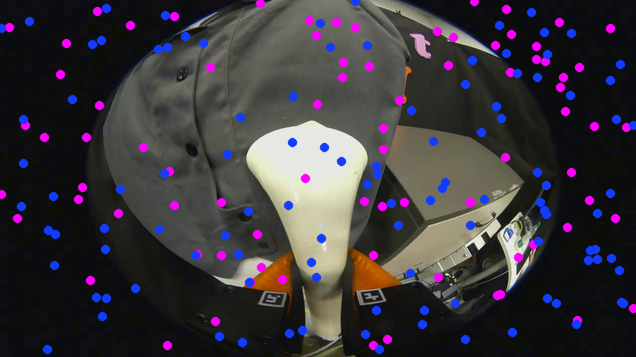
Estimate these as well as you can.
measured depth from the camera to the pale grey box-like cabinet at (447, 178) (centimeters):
21
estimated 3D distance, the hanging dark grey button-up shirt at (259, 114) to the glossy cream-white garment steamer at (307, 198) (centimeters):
9
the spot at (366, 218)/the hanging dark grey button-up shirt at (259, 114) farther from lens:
spot at (366, 218)
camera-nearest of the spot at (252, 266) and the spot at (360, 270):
spot at (360, 270)
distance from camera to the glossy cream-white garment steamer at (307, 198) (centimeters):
11
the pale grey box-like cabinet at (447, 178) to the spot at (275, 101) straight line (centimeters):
27
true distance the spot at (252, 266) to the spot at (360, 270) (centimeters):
27
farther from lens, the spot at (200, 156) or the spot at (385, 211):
spot at (385, 211)
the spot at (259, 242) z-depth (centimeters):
21
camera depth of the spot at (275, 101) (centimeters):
11
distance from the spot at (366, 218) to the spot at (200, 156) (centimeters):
22
